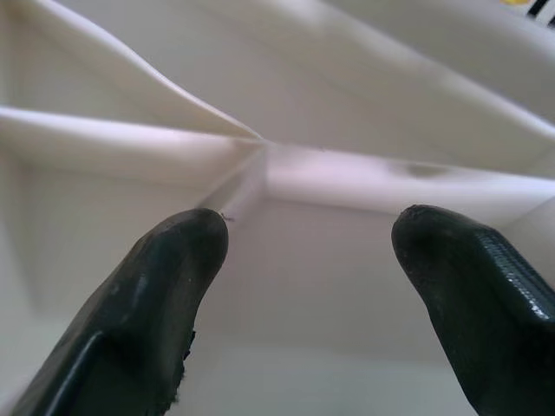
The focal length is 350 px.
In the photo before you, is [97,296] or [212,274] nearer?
[97,296]

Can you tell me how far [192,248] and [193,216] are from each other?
12 millimetres

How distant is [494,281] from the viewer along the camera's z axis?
0.063m

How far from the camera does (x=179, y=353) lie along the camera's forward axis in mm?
73

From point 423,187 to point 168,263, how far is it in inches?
3.76

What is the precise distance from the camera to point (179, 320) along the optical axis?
0.071 meters

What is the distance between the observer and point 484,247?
66 mm

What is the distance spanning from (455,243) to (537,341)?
0.024m

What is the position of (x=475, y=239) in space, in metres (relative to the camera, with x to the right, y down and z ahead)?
(0.038, 0.006, 0.068)

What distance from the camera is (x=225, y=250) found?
100mm

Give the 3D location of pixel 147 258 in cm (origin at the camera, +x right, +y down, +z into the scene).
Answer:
(-2.4, 0.9, 6.4)

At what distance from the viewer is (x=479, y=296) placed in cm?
6.6

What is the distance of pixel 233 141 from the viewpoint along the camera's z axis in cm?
11.4

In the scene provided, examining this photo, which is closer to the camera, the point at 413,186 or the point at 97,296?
the point at 97,296

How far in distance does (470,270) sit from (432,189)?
0.063m

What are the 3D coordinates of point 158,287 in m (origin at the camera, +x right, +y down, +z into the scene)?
(-0.022, 0.014, 0.063)

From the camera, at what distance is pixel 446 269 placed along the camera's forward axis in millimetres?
78

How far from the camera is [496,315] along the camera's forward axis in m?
0.062

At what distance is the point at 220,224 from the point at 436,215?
0.055 metres
